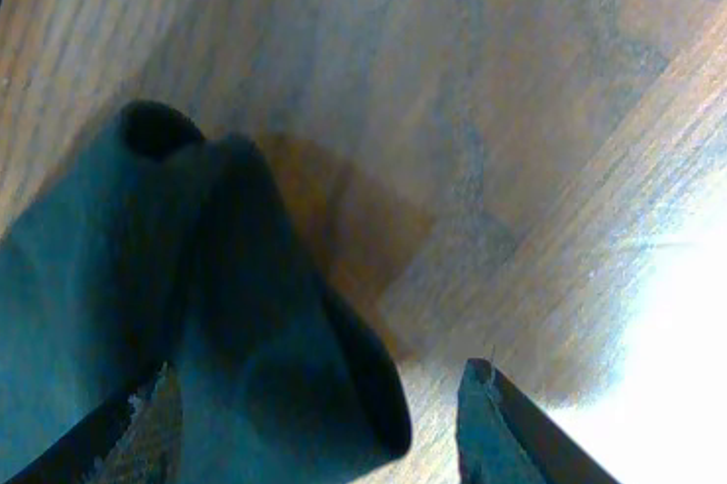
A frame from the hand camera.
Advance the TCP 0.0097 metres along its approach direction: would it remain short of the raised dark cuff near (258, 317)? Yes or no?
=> yes
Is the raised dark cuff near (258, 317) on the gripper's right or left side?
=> left
